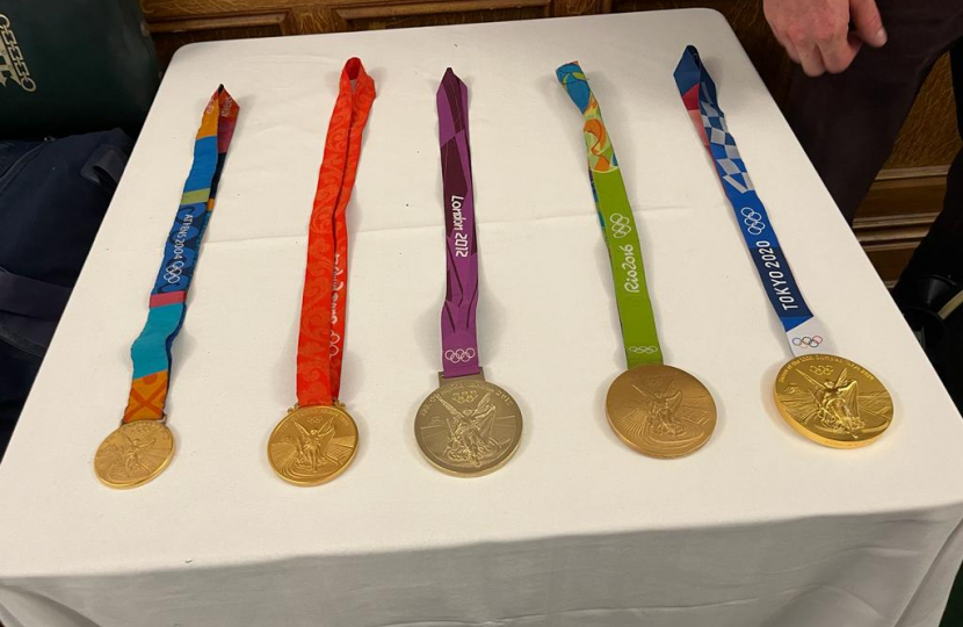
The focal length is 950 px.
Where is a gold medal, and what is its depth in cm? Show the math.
Location: (833, 401)
Endpoints: (776, 377), (889, 423)
Size in the image = √((889 - 776)² + (423 - 377)²) = 122 px
Physical size ≈ 8.6 cm
Depth = focal length × physical size / size in the image = 950 × 8.6 / 122 = 67.0 cm
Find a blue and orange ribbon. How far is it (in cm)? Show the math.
Location: (179, 261)
Endpoints: (137, 419), (225, 89)
Size in the image = √((225 - 137)² + (419 - 89)²) = 342 px
Physical size ≈ 28.7 cm
Depth = focal length × physical size / size in the image = 950 × 28.7 / 342 = 79.7 cm
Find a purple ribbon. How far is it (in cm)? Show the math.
Location: (458, 232)
Endpoints: (449, 67), (463, 374)
Size in the image = √((463 - 449)² + (374 - 67)²) = 307 px
Physical size ≈ 26.2 cm
Depth = focal length × physical size / size in the image = 950 × 26.2 / 307 = 81.1 cm
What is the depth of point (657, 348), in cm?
71.7
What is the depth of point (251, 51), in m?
1.059
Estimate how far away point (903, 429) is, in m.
0.665
